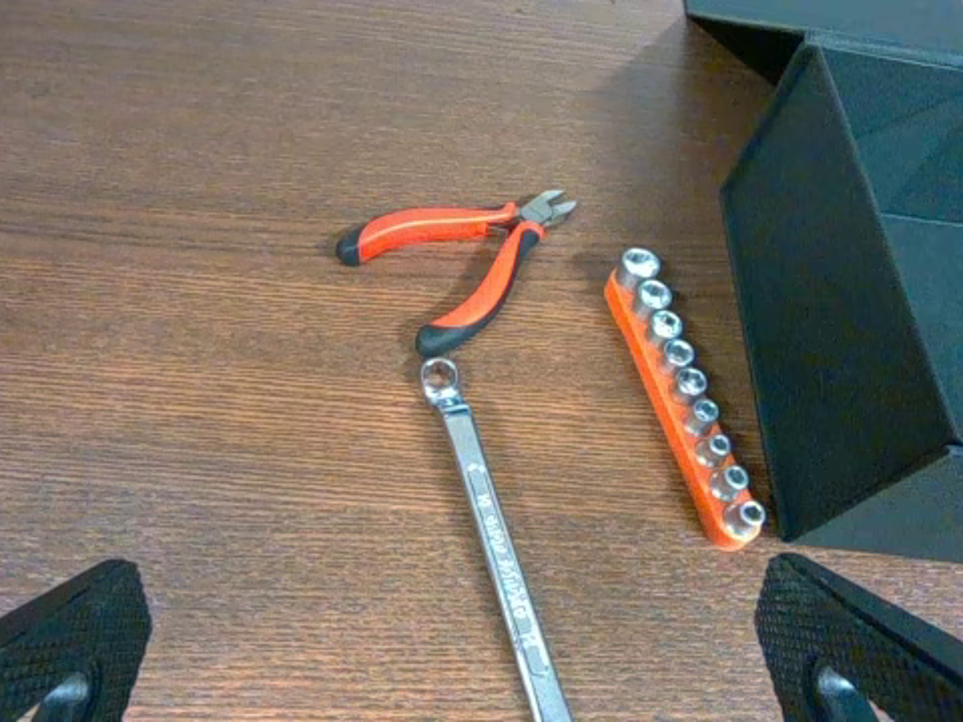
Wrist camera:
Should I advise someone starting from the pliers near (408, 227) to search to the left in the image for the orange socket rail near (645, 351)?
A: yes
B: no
B
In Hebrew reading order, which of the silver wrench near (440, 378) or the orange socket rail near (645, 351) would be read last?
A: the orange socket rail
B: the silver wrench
B
